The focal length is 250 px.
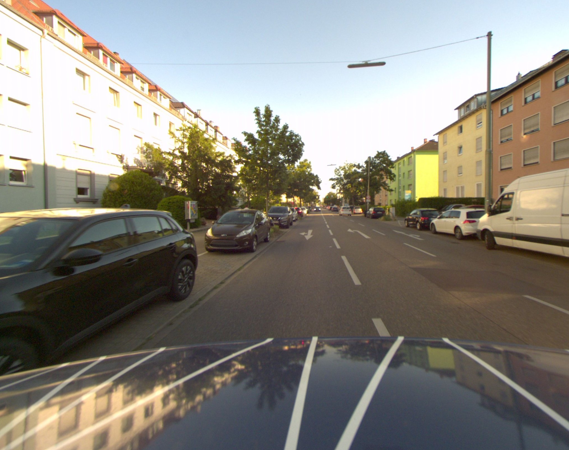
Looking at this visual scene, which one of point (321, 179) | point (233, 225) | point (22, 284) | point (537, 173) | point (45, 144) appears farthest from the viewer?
point (321, 179)

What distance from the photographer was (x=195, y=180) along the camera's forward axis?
18.9 meters

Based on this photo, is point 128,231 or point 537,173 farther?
point 537,173

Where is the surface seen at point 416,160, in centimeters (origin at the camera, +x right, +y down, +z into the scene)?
(2494, -1206, 4428)

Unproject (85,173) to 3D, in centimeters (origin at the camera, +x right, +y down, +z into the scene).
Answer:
(-1234, -329, 1758)

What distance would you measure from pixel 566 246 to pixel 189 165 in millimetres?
22544

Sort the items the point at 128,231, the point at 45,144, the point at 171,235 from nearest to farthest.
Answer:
the point at 128,231 → the point at 171,235 → the point at 45,144

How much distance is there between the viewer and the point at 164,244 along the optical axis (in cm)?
425

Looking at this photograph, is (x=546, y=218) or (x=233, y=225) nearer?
(x=546, y=218)

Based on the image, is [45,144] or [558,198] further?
[45,144]

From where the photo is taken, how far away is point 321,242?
467 inches

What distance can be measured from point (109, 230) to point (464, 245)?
41.4ft

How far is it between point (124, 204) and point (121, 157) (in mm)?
5475

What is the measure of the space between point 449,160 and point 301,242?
32.3 metres

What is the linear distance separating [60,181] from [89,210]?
8.12 feet

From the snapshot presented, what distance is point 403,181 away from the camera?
5130cm

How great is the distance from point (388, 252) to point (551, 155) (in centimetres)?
2015

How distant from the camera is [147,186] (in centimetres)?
1734

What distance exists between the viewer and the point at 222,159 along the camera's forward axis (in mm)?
21861

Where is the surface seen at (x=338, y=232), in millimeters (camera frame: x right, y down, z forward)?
(3585, 458, 15951)

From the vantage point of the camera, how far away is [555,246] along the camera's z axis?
5.90 metres

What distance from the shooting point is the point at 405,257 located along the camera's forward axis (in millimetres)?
8057

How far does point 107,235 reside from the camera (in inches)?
130
